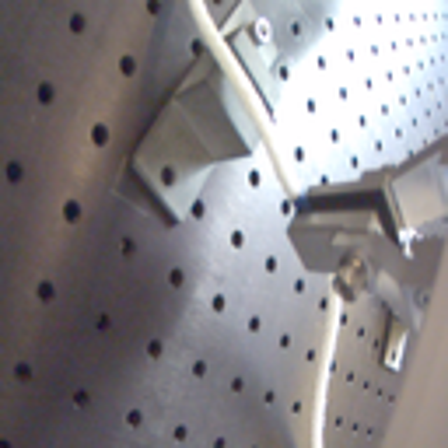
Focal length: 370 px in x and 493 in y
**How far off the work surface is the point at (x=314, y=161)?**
0 millimeters.

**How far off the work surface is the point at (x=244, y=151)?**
24 millimeters.

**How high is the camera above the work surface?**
136 millimeters.

